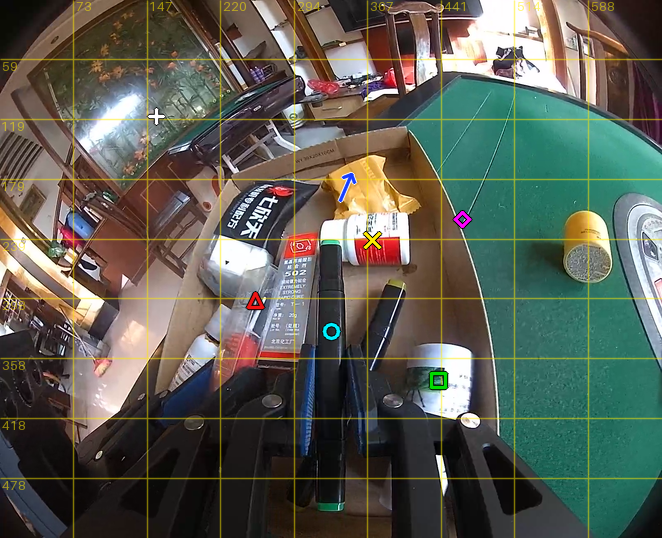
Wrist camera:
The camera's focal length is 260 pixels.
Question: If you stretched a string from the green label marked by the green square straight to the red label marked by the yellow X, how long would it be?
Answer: 8.7 cm

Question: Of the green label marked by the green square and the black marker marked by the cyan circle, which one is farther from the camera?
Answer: I'd go with the black marker.

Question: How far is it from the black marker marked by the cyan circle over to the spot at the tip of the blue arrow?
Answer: It's about 13.7 cm.

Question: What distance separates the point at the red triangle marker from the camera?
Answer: The camera is 15.3 cm from the point at the red triangle marker.

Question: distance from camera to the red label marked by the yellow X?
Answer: Estimated at 14.6 cm.

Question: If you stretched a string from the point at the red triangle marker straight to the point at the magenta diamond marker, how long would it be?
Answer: About 16.7 cm.

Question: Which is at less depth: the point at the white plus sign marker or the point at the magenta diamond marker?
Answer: The nearer one is the point at the magenta diamond marker.

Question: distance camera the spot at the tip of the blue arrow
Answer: Maybe 19.5 cm.

